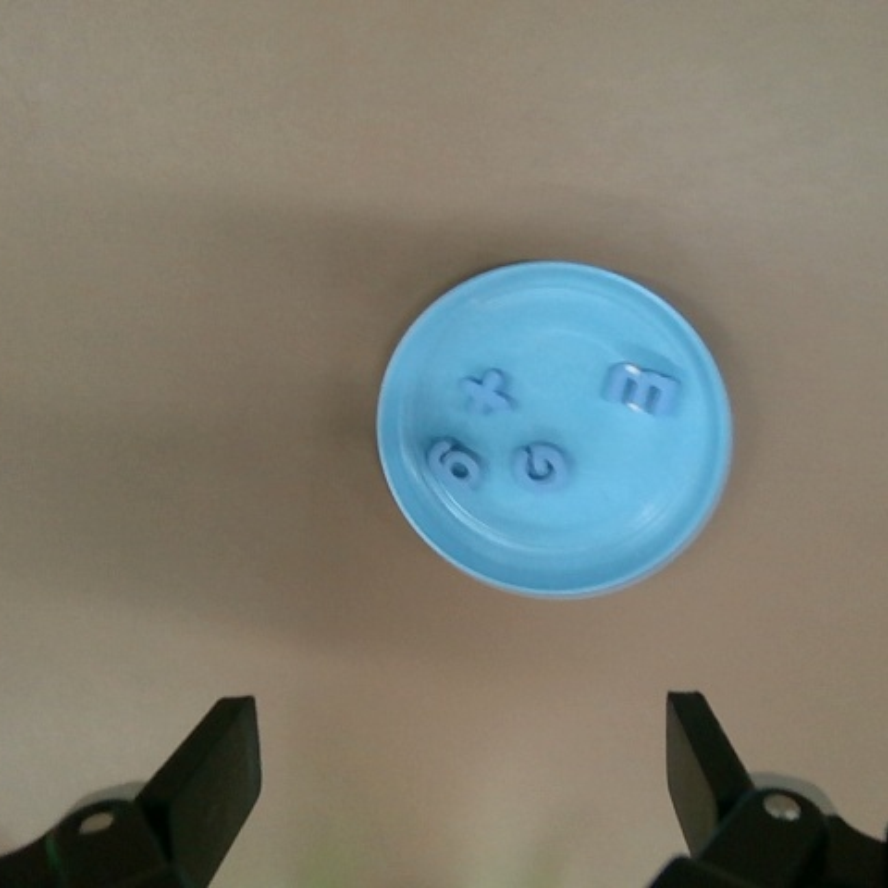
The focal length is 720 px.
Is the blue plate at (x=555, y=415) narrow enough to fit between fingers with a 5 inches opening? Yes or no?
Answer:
no
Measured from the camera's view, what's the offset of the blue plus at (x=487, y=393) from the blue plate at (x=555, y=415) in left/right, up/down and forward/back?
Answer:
1.6 inches to the left / 0.5 inches up / 0.2 inches back
